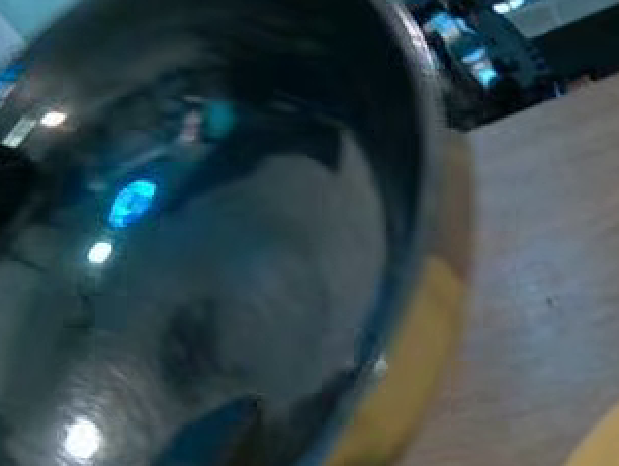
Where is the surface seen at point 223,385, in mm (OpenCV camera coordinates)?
(-21, 39, 209)

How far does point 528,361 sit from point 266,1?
0.183 metres

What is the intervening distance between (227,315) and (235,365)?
15 millimetres

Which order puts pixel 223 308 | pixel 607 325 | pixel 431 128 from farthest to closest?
pixel 607 325 → pixel 223 308 → pixel 431 128

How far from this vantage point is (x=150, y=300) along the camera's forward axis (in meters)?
0.238

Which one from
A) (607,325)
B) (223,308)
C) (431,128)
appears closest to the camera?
(431,128)

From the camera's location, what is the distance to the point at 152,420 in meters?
0.218

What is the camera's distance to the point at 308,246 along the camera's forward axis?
0.206 metres

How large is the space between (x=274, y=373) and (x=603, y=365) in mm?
160

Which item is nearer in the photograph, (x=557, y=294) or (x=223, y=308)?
(x=223, y=308)

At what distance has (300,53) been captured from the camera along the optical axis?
218mm

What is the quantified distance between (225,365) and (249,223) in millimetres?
39

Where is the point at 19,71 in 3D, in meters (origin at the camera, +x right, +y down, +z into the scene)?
(-0.093, -0.051, 0.282)

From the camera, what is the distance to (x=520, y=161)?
19.94 inches

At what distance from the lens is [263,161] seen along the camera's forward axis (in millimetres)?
227

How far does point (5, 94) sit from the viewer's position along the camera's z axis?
0.284 m

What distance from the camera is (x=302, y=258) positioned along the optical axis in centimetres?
20.6

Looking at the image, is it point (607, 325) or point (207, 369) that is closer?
point (207, 369)

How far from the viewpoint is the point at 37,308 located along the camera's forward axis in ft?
0.842

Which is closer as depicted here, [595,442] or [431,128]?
[431,128]

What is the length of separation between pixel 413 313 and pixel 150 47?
0.503 ft

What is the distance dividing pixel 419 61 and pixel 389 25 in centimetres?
1.6

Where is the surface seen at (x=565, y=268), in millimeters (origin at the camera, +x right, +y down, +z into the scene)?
(121, 16, 376)
